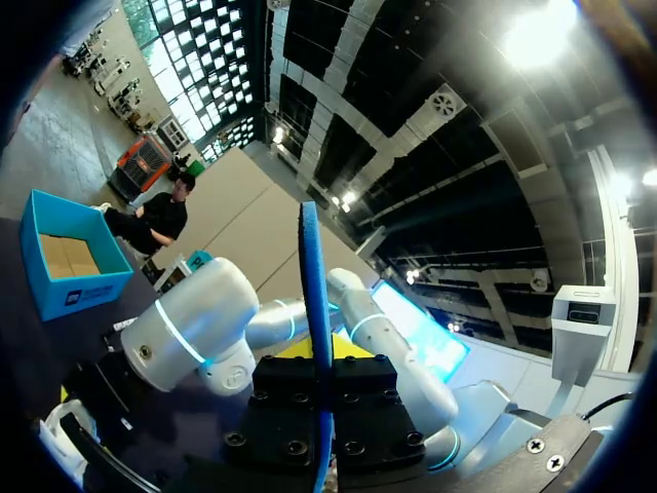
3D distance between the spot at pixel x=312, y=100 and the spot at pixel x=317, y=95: 0.35 metres
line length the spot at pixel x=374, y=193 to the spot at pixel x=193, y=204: 5.46 metres
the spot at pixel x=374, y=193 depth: 6.49 metres
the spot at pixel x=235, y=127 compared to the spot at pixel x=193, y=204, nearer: the spot at pixel x=193, y=204
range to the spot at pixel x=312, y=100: 4.96 metres
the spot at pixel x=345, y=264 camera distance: 2.15 metres
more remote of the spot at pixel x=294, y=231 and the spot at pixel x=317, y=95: the spot at pixel x=317, y=95
